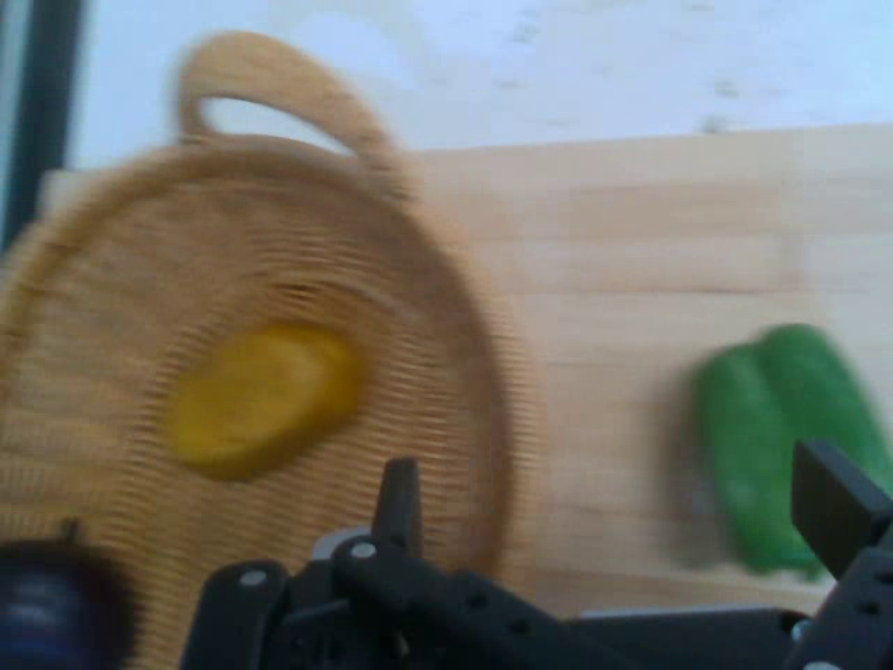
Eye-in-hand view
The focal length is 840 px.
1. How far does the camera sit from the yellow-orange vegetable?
34.8 cm
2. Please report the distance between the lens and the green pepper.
28.6 cm
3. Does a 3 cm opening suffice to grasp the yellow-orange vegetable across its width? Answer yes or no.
no
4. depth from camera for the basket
40.6 cm
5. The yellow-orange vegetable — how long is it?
8.8 cm
